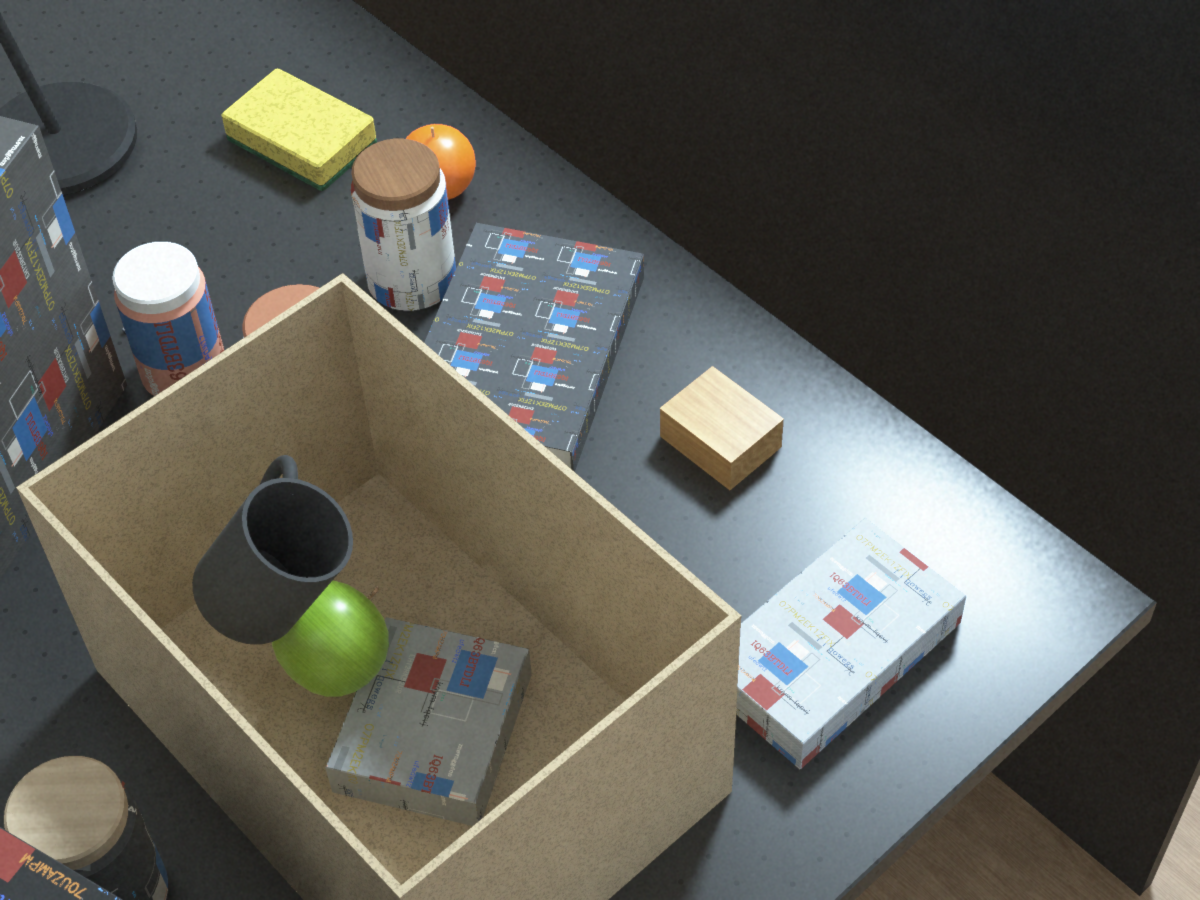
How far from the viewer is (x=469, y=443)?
52.54 inches

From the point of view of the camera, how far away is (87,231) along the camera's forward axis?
1684 millimetres

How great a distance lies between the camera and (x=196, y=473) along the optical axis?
1.36m

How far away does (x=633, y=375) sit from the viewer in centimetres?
157.1

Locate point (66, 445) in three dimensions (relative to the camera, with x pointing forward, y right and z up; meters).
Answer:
(1.510, -0.405, 0.003)

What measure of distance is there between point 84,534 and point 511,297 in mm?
424

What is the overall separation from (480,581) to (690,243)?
70.3 centimetres

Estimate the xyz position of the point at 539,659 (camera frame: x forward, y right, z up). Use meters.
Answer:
(1.411, -0.043, -0.149)

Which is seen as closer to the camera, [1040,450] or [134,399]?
[134,399]

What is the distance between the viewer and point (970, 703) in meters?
1.38

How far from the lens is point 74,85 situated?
1.77 metres

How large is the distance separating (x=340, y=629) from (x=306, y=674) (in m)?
0.04

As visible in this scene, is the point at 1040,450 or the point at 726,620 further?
the point at 1040,450

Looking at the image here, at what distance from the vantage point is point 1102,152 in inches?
59.44

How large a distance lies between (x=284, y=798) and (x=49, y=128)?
802mm

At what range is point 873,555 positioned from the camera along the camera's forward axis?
4.648ft

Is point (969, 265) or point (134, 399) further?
point (969, 265)
